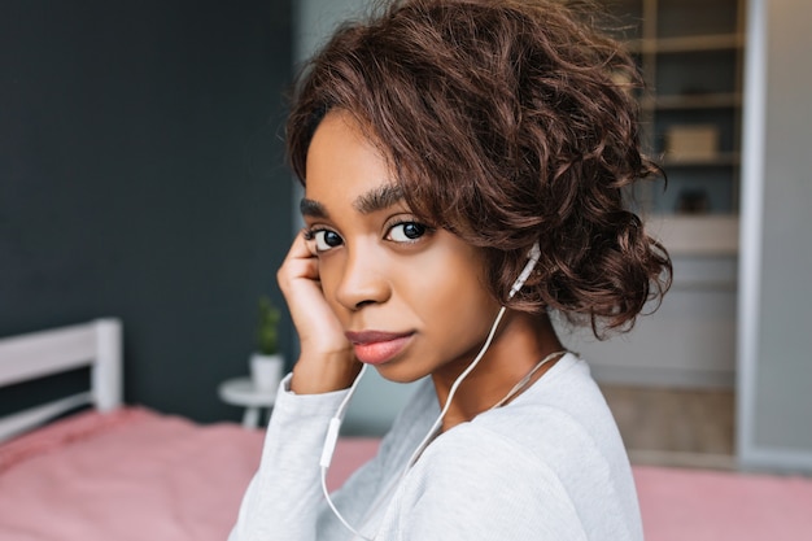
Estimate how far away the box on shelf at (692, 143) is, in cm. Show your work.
Endpoints: (665, 143), (719, 143)
Real size ≈ 33.3 cm
Size in the image = 719 − 665 = 54 px
Focal length ≈ 750 px
Depth = focal length × real size / size in the image = 750 × 33.3 / 54 = 462.5 cm
